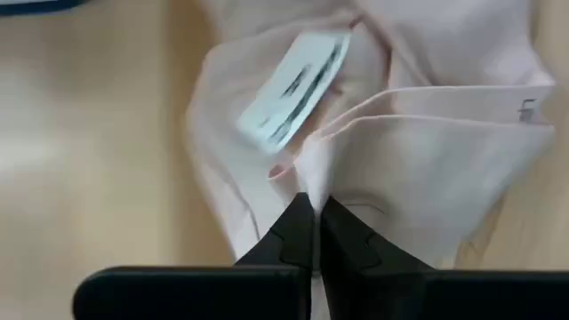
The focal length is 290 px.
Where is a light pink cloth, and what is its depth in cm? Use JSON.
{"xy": [413, 145], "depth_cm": 12.7}
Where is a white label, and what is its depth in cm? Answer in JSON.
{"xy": [271, 120], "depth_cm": 14.6}
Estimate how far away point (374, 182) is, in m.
0.128
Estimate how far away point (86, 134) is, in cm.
19.2
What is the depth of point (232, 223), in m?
0.165
